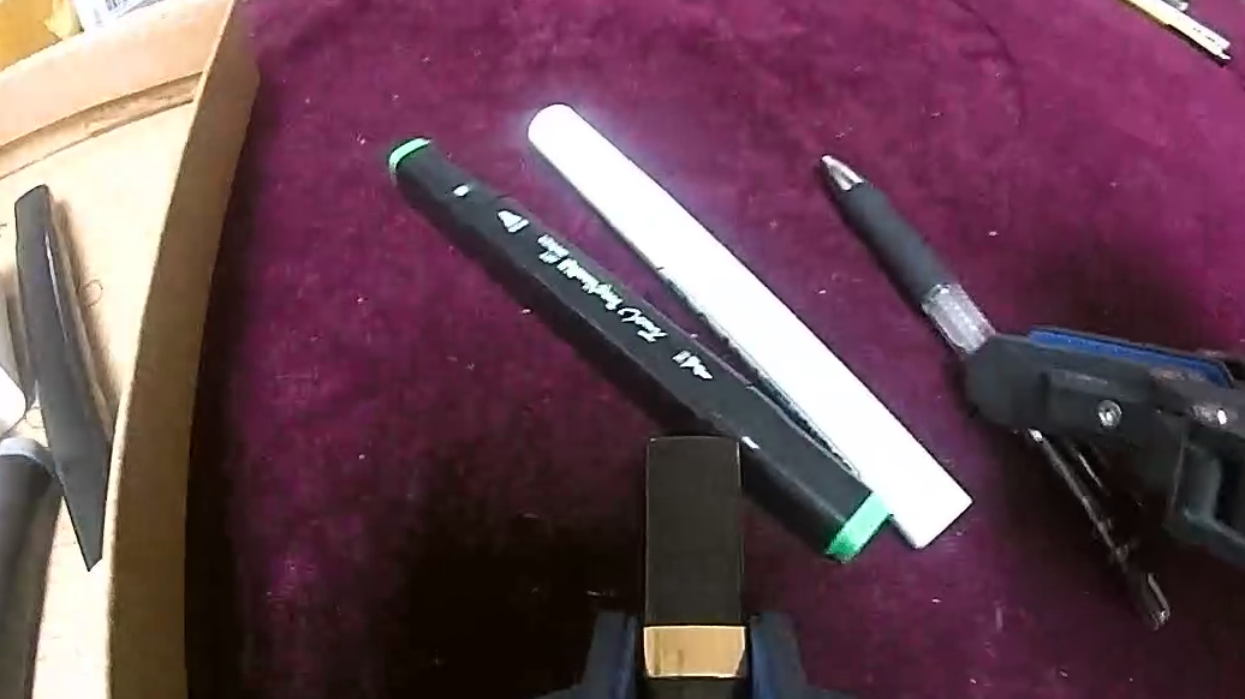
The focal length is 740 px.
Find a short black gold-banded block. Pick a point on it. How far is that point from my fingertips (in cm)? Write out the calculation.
Where the fingertips would meet: at (686, 631), depth: about 13.1 cm
Short black gold-banded block: at (687, 565), depth: about 12.0 cm
Ahead = object depth - fingertip depth = 12.0 - 13.1 = -1.1 cm
Right of the fingertips: about 0.0 cm
Down from the fingertips: about -1.4 cm
Straight-line distance = sqrt(ahead^2 + right^2 + down^2) = sqrt((-1.1)^2 + 0.0^2 + (-1.4)^2) = 1.8 cm
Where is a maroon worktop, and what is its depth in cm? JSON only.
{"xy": [679, 12], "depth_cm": 23.3}
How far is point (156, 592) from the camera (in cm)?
9.2
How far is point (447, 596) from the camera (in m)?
0.129
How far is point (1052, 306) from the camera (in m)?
0.183
